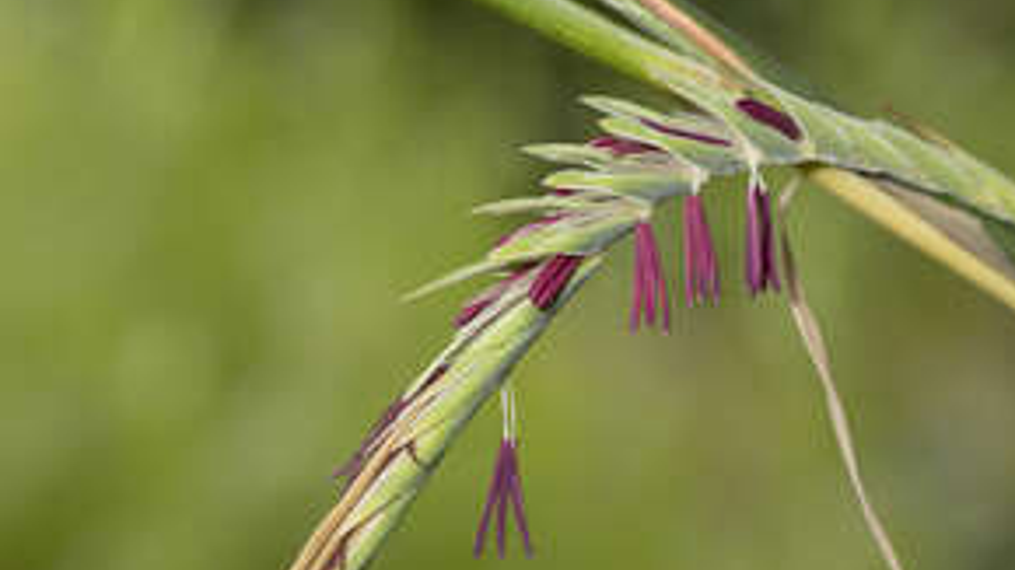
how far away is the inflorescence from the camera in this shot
Roughly 0.11m.
